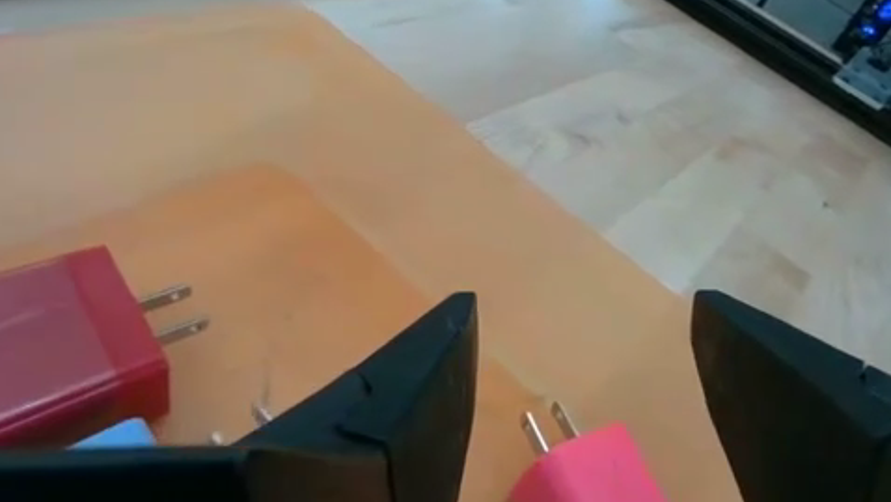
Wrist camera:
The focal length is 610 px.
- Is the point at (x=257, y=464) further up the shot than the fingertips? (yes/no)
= no
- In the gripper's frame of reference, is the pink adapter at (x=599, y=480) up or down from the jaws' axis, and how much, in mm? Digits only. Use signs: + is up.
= -68
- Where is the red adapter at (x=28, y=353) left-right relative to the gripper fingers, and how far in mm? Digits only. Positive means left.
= 124
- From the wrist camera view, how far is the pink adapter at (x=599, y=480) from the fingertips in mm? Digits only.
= 75
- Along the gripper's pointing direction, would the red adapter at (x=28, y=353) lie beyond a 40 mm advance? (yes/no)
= no
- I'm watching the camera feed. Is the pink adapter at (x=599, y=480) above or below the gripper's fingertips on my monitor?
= below
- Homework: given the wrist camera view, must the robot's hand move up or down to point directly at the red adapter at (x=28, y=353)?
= down
